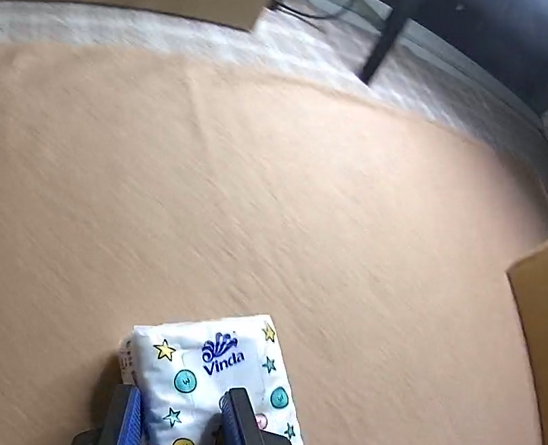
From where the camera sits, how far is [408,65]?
48.9 centimetres

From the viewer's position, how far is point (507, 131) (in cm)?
66.0

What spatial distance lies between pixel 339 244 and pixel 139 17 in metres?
0.193

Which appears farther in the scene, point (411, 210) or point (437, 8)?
point (437, 8)

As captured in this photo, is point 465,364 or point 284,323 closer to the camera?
point 284,323

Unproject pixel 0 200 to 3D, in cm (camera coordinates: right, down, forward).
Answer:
(-10.4, -1.2, 13.7)

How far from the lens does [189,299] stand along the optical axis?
6.38 inches

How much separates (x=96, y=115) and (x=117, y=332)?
0.349 ft

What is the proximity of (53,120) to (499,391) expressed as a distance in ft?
1.104

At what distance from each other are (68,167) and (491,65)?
0.821 meters

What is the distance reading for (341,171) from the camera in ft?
0.872

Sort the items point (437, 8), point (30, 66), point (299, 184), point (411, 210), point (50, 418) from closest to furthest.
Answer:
point (50, 418)
point (30, 66)
point (299, 184)
point (411, 210)
point (437, 8)

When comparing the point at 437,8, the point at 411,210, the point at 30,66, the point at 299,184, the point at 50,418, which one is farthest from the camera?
the point at 437,8

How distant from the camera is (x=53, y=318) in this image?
0.421ft

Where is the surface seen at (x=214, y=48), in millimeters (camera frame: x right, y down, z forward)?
(-35, -121, 269)

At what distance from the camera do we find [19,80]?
17.0 centimetres

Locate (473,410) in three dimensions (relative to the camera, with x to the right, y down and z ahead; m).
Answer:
(0.141, 0.115, 0.238)

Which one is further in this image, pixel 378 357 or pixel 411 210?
pixel 411 210

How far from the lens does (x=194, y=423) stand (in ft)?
0.367

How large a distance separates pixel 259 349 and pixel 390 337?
109 mm

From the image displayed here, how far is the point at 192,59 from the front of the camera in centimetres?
24.3

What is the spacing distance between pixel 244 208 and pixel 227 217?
0.040 ft

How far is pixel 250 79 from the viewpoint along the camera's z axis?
0.867ft
